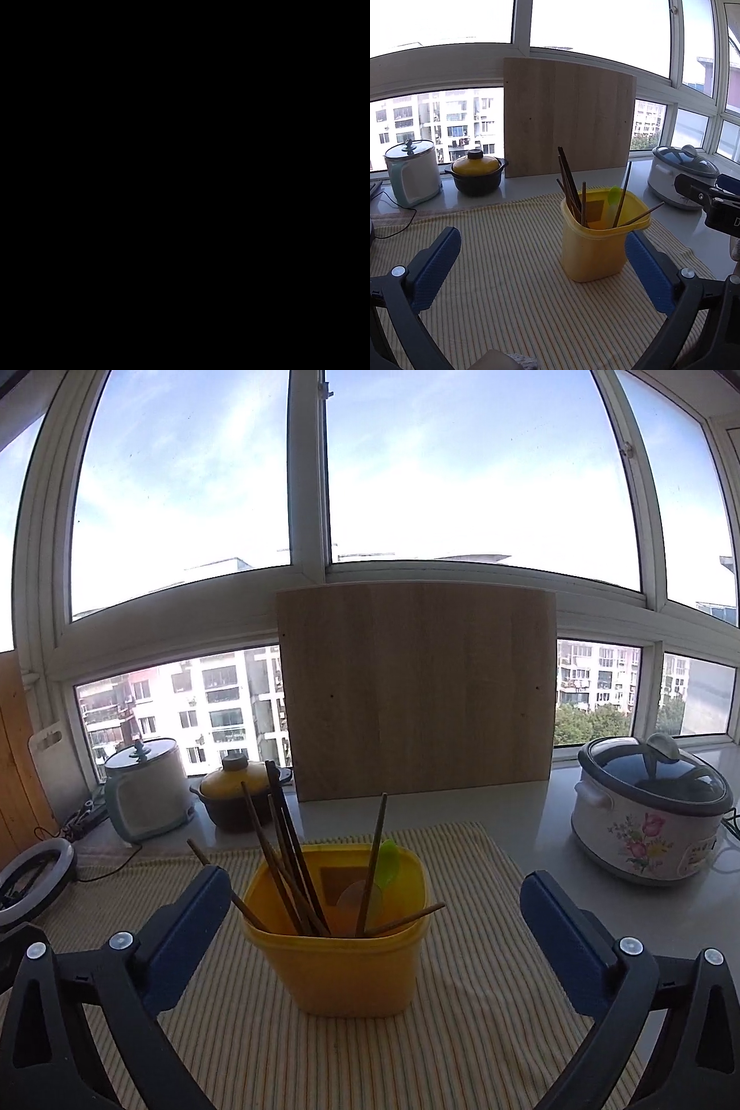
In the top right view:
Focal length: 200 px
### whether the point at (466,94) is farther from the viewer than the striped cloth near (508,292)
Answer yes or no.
yes

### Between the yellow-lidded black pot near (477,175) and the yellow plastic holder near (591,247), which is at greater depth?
yellow-lidded black pot

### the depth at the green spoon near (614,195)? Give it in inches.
14.7

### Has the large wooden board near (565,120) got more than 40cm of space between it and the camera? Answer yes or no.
yes

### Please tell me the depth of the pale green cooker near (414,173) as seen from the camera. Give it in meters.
0.437

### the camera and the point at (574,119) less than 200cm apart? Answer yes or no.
yes

